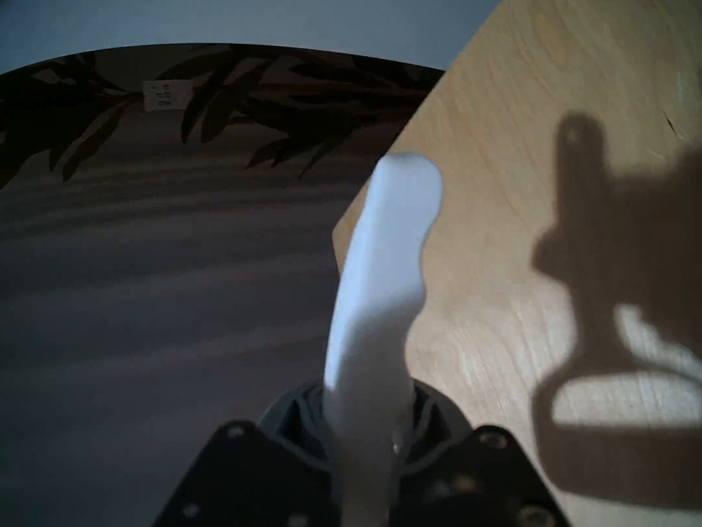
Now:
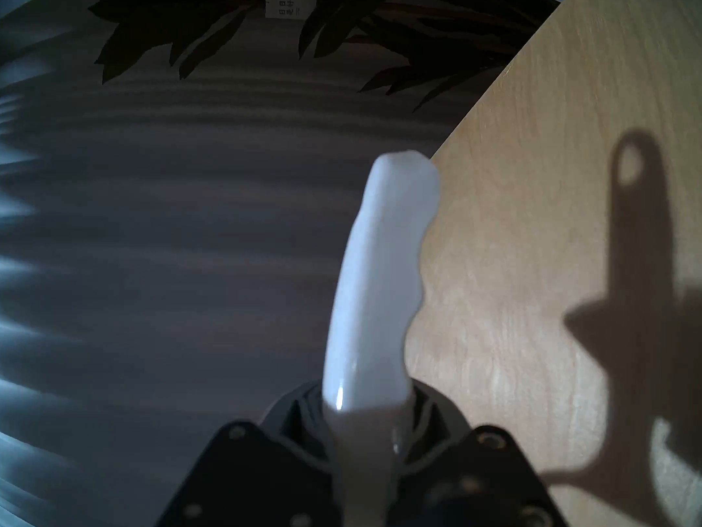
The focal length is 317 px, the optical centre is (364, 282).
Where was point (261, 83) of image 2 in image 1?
[146, 174]
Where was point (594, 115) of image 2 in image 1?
[481, 157]
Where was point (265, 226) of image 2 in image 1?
[178, 315]
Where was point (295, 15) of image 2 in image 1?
[174, 105]
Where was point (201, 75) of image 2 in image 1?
[83, 176]
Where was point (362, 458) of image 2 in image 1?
on the gripper
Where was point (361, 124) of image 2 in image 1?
[254, 198]
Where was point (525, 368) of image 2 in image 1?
[486, 343]
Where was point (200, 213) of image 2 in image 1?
[105, 317]
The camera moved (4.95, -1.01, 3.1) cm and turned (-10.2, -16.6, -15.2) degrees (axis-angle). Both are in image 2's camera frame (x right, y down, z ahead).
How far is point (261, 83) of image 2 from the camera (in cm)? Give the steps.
Same point in image 1: (146, 174)
Lens distortion: too large to triangulate
Depth by eye ≈ 92.5 cm
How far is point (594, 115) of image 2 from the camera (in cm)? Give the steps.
Same point in image 1: (481, 157)
Lens distortion: too large to triangulate
Depth by eye ≈ 11.9 cm
